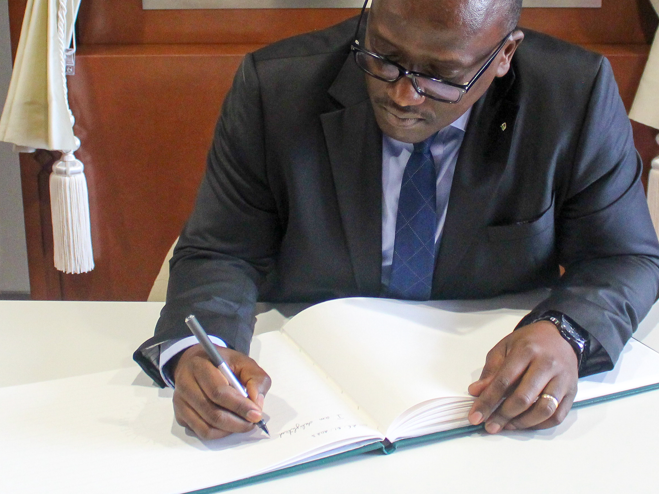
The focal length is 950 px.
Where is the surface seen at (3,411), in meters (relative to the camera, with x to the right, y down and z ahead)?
(-0.42, 0.21, 1.28)

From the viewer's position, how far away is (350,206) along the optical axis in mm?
1577

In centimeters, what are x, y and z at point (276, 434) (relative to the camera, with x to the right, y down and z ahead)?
(-6, 23, 120)

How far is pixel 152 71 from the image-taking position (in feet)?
7.76

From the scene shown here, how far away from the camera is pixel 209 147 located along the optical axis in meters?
2.20

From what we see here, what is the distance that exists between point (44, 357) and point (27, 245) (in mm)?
1235

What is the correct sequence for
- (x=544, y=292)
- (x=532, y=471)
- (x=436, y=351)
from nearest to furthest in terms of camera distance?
1. (x=532, y=471)
2. (x=436, y=351)
3. (x=544, y=292)

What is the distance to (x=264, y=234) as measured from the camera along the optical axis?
1.64 metres

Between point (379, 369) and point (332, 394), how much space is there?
0.23 feet

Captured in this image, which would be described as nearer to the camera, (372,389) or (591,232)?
(372,389)

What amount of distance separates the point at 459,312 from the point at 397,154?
0.93 feet

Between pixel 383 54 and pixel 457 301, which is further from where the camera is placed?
pixel 457 301

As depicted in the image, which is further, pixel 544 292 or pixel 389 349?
pixel 544 292

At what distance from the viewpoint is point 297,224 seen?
1591 millimetres

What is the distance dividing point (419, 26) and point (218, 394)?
549 mm

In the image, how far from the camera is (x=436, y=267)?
5.27ft

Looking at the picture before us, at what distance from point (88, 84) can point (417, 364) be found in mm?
1405

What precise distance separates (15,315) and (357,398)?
0.64 metres

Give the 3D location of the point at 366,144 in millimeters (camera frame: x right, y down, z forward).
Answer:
(61, -168, 1546)

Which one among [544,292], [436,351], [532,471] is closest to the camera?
[532,471]

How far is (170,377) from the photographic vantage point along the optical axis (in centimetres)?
133

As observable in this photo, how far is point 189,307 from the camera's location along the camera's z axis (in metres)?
1.42

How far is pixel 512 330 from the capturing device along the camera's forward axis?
1.42m
